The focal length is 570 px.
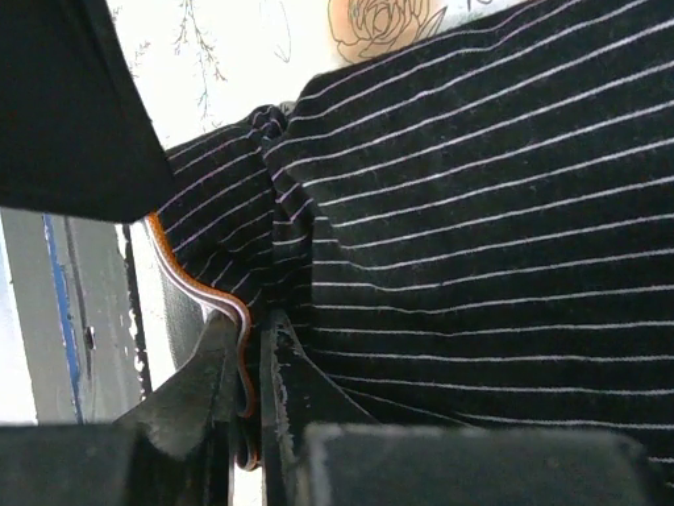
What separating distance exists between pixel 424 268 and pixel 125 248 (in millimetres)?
136

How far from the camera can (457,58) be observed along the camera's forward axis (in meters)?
0.110

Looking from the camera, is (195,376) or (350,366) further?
(350,366)

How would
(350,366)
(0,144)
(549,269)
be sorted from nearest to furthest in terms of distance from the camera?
(0,144), (549,269), (350,366)

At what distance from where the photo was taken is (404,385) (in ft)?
0.407

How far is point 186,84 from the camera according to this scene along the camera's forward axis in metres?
0.169

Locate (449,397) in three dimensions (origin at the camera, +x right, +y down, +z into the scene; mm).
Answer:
(22, 29, 119)

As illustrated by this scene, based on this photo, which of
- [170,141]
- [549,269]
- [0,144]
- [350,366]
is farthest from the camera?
[170,141]

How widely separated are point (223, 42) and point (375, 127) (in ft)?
0.206

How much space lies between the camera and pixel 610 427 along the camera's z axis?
0.103m

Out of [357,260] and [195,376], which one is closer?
[195,376]

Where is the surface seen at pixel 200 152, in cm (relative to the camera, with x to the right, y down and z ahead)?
(-3.5, -2.6, 14.2)

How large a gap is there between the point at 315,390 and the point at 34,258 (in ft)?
0.738

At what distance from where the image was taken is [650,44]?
9.3 centimetres

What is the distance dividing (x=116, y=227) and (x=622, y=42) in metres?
0.175

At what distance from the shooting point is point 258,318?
0.132 meters

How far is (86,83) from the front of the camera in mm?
85

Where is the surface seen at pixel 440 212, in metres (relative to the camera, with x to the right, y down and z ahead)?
(0.019, -0.008, 0.113)

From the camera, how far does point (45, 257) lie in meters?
0.252

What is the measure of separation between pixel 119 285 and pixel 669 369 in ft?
0.606

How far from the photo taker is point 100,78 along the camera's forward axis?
0.086 meters

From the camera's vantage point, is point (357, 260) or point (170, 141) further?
point (170, 141)
